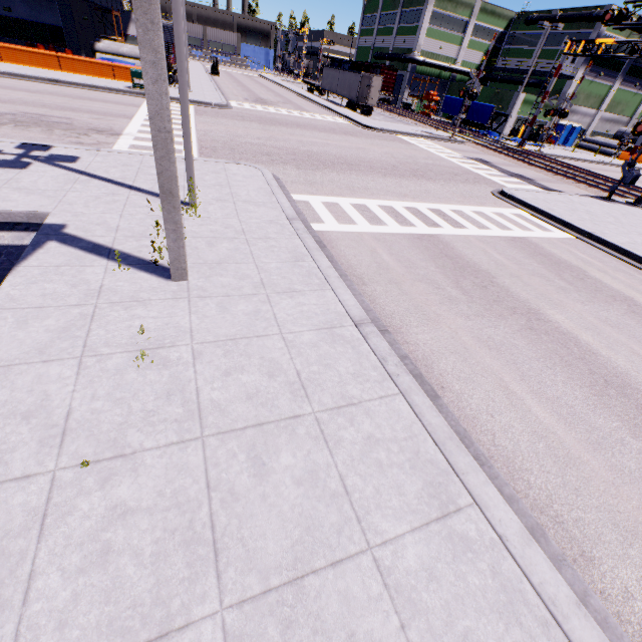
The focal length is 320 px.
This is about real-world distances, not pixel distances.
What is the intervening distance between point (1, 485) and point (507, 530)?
4579 millimetres

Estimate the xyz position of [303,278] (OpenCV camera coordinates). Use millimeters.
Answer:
(-338, -820, 6172)

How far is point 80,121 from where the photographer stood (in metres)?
13.8

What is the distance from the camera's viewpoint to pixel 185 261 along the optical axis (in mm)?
5250

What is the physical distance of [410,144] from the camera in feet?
80.3

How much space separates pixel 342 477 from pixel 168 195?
4.34m

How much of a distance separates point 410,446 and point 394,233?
722 centimetres

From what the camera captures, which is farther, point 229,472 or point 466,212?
point 466,212

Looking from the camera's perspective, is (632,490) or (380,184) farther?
(380,184)

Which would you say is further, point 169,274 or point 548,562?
point 169,274

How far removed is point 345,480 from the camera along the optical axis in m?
3.24

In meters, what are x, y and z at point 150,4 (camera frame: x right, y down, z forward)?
(-1.79, -3.33, 3.38)

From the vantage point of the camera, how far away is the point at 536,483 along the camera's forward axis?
3871mm

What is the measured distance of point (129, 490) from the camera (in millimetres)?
2865

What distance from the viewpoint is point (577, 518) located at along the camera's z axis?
3.61 m

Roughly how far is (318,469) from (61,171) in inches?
398

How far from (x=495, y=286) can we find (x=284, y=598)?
25.1ft

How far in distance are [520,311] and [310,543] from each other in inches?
259

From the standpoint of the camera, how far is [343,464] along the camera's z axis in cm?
337

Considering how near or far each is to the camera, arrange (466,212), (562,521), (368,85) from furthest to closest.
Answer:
1. (368,85)
2. (466,212)
3. (562,521)

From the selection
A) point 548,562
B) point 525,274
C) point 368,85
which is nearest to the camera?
point 548,562

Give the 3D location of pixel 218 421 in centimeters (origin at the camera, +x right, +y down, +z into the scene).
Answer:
(-113, 111, 353)

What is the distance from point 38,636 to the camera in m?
2.11
